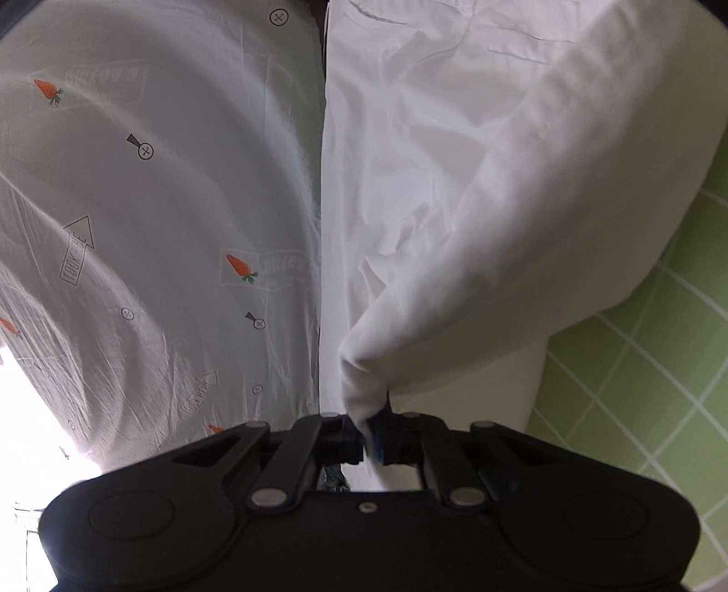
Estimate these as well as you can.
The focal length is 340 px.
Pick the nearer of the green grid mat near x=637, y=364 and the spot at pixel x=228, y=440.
The spot at pixel x=228, y=440.

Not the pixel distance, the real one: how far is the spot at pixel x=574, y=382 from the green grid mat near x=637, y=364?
4 centimetres.

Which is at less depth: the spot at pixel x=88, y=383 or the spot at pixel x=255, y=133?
The spot at pixel x=255, y=133.

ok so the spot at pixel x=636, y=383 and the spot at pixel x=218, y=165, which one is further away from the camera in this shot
The spot at pixel x=218, y=165.

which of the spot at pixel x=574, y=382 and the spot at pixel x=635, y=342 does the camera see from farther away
The spot at pixel x=574, y=382.

